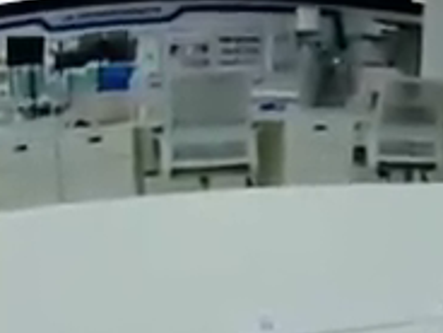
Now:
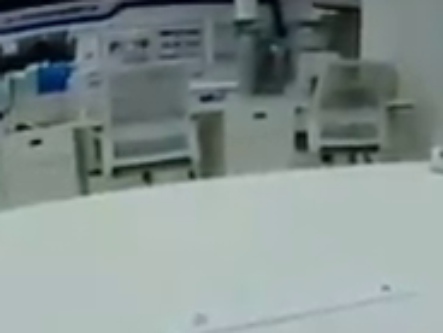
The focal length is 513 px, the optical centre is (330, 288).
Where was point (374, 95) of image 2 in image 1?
[433, 113]
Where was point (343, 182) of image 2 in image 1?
[400, 198]
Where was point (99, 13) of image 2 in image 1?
[161, 15]
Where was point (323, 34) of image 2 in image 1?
[384, 50]
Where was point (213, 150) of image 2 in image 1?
[271, 159]
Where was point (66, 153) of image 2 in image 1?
[124, 152]
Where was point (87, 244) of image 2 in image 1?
[152, 244]
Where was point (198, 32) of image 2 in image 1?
[258, 40]
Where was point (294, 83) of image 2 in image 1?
[355, 97]
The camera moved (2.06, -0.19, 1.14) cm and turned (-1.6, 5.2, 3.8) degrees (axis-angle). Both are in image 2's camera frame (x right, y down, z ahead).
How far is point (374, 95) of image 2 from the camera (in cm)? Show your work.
Match in image 1: (433, 113)
Lens distortion: too large to triangulate
Estimated depth ≈ 277.4 cm
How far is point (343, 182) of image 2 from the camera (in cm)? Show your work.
Match in image 1: (400, 198)
Lens distortion: small
Corrected for the turn = (400, 198) rotated by (1.6, -5.2, -3.8) degrees = (347, 181)
Disparity in x = 347 - 343 = 4 px, too small to triangulate
Estimated depth ≈ 98.0 cm
